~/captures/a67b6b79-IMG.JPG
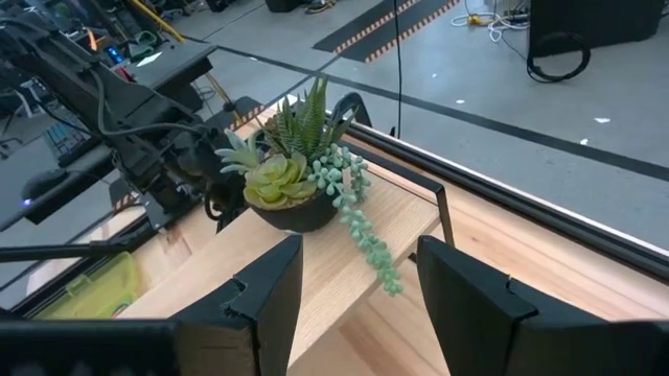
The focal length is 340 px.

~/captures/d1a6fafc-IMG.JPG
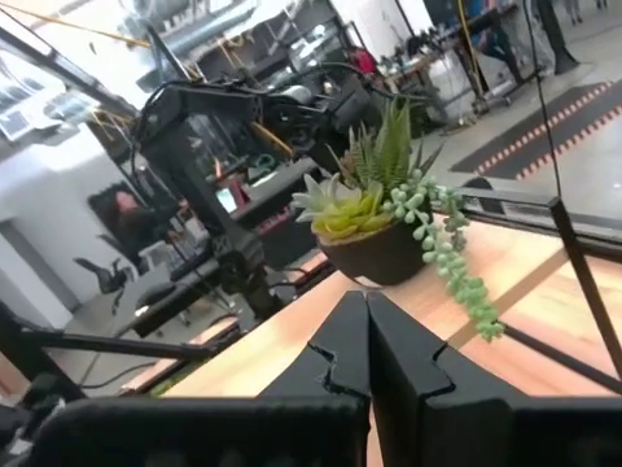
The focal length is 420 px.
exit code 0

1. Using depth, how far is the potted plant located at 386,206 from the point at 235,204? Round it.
Straight line: 100 centimetres.
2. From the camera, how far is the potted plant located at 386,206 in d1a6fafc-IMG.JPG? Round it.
Looks like 33 centimetres.
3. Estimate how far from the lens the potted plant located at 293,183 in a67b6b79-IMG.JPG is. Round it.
That's 32 centimetres.
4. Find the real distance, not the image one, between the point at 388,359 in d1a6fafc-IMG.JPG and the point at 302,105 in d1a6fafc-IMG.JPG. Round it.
That's roughly 53 centimetres.
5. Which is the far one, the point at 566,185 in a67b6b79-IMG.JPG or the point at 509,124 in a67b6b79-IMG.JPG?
The point at 509,124 in a67b6b79-IMG.JPG is more distant.
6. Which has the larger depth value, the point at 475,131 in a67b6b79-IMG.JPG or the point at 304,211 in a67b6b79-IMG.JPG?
That would be the point at 475,131 in a67b6b79-IMG.JPG.
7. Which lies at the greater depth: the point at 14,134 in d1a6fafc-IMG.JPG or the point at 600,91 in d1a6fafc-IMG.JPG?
Farther: the point at 14,134 in d1a6fafc-IMG.JPG
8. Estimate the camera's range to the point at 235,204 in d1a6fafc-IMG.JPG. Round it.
That's 129 centimetres.
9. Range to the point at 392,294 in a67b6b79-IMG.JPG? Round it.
Depth: 29 centimetres.
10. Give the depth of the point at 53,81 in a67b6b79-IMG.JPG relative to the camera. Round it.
It's roughly 44 centimetres from the lens.
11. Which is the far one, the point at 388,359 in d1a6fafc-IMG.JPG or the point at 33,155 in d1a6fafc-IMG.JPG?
Farther: the point at 33,155 in d1a6fafc-IMG.JPG
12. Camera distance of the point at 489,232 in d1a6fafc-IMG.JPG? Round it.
The camera is 34 centimetres from the point at 489,232 in d1a6fafc-IMG.JPG.
